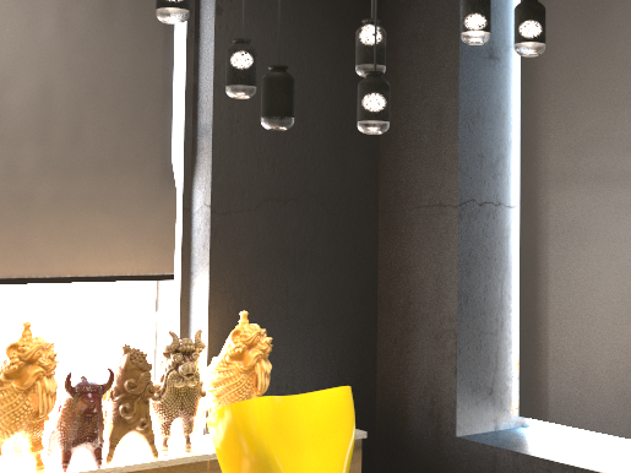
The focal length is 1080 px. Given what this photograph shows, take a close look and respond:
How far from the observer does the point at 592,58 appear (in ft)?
18.1

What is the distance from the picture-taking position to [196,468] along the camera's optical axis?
17.1 feet

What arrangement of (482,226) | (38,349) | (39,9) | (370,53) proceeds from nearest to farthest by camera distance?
(370,53) → (38,349) → (39,9) → (482,226)

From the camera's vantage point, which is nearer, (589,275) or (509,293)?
(589,275)

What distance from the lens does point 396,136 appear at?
20.2 feet

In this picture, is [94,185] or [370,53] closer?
[370,53]

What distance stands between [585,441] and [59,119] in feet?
10.3

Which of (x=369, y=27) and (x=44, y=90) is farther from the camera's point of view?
(x=44, y=90)

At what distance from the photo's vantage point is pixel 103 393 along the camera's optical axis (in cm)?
486

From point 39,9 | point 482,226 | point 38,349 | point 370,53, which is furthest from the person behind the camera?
point 482,226

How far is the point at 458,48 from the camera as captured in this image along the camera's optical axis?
5717 millimetres

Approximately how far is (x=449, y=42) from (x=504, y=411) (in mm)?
2029

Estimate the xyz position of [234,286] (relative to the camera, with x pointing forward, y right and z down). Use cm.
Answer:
(575, -42, 26)

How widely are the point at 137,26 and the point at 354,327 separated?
2.06m

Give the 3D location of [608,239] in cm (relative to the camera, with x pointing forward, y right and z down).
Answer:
(543, 148, 2)

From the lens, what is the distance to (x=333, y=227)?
240 inches

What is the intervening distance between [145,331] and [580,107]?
2.64 metres

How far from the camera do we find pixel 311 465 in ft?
15.5

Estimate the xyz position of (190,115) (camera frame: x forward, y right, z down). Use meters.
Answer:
(5.82, -0.67, -0.65)

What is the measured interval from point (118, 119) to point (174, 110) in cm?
40

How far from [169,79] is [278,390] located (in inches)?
69.5

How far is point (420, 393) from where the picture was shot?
235 inches

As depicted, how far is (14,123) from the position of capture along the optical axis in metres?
5.28
